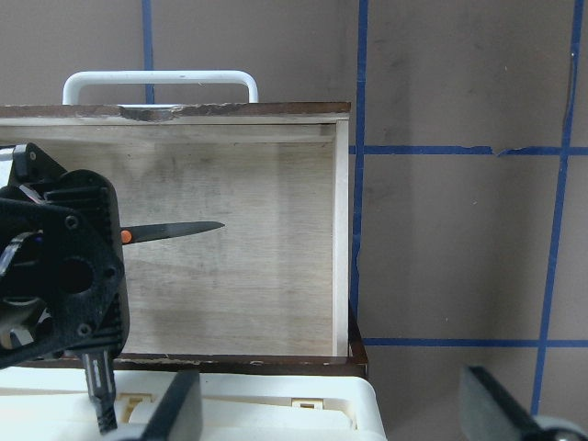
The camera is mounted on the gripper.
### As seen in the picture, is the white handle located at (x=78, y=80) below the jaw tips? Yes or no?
no

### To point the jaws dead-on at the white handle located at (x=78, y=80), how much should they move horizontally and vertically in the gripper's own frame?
left by 19.9cm / up by 15.9cm

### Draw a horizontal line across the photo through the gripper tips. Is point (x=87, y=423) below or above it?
below

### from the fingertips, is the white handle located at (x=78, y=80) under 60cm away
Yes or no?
yes

